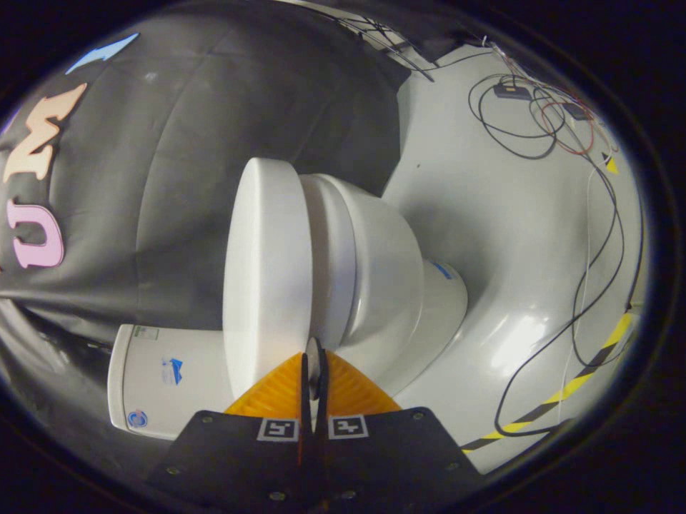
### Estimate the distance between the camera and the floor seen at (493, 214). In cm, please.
Approximately 36.7 centimeters.

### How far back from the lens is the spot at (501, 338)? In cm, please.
Approximately 29.4 centimeters.

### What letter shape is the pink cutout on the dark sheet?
The letter U.

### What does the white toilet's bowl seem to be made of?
It seems to be made of glazed ceramic.

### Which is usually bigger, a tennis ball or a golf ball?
A tennis ball.

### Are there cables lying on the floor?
Yes, several cables.

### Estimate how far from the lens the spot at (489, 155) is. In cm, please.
Approximately 37.1 centimeters.

